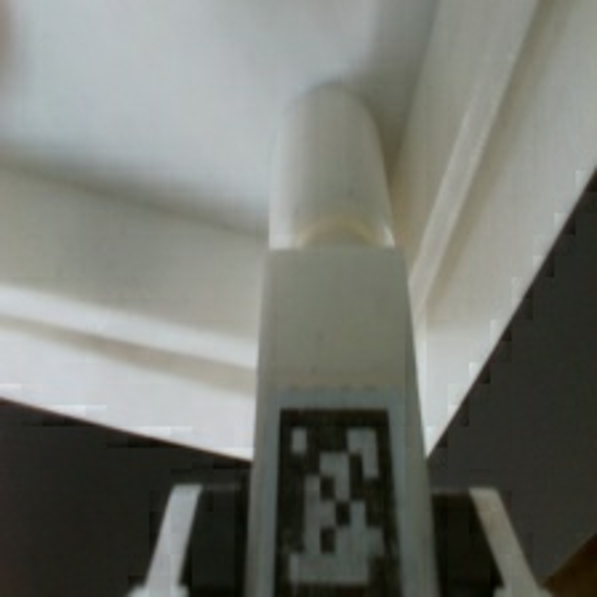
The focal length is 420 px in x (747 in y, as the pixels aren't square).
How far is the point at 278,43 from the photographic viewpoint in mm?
109

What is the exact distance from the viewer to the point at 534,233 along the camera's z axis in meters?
0.100

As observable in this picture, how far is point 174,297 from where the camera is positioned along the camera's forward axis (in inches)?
4.74

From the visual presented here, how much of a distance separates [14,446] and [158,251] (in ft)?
0.385

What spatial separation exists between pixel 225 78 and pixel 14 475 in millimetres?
166

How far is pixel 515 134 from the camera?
0.296 feet

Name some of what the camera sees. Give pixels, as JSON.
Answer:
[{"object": "leg", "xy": [339, 347]}]

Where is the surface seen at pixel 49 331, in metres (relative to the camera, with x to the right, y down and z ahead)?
(-0.071, 0.006, 0.118)

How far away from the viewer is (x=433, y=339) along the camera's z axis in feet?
0.387

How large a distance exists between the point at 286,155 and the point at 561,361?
0.126 m

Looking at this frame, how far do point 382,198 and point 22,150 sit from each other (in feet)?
0.331

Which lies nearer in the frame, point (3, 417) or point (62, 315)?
point (62, 315)

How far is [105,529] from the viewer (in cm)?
22.2

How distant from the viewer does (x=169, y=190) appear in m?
0.127

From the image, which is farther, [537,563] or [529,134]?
[537,563]

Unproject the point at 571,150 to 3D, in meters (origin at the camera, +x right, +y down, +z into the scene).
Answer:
(0.058, -0.017, 0.091)

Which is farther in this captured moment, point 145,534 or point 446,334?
point 145,534

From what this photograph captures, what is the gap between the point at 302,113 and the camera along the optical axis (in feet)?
0.370
